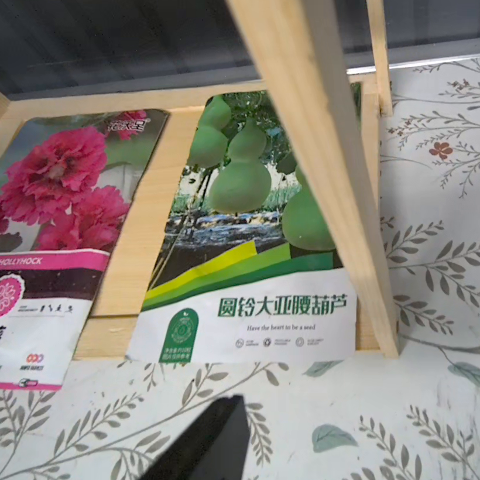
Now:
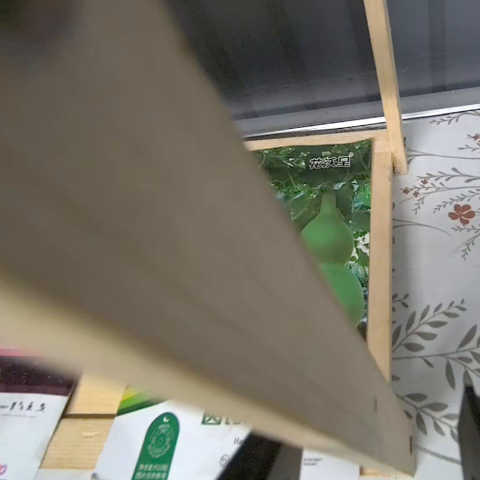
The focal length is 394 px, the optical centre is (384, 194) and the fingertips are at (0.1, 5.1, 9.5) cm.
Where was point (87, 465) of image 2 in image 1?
[116, 353]
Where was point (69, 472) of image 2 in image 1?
[99, 360]
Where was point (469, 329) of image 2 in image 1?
[446, 244]
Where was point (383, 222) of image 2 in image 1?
[371, 156]
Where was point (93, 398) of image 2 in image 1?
[115, 302]
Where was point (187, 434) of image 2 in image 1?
[206, 324]
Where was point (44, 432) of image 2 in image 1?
[74, 328]
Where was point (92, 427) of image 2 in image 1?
[118, 324]
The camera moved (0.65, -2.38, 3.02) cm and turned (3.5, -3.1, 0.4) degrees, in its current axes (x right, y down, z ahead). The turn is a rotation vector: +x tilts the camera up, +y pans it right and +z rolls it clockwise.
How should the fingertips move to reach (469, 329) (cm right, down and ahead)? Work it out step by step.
In image 1: (446, 244)
Lens distortion: small, but non-square pixels can throw off triangulation
Depth: about 21.2 cm
Right of the camera: about 4.6 cm
Down from the camera: about 6.8 cm
Offset = (right, down, depth) - fingertips = (4.6, 6.8, 21.2) - (0.1, 5.1, 9.5) = (4.5, 1.7, 11.7) cm
Between the fingers? no
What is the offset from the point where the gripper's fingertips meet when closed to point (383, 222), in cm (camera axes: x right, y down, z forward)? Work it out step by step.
In image 1: (371, 156)
Lens distortion: small, but non-square pixels can throw off triangulation
Depth: about 22.7 cm
Right of the camera = (x - centre x) * depth / focal length = (383 - 384) * 22.7 / 394 = -0.1 cm
Down from the camera = (y - centre y) * depth / focal length = (222 - 194) * 22.7 / 394 = 1.6 cm
Offset = (right, down, depth) - fingertips = (-0.1, 1.6, 22.7) - (0.1, 5.1, 9.5) = (-0.2, -3.5, 13.2) cm
Between the fingers? no
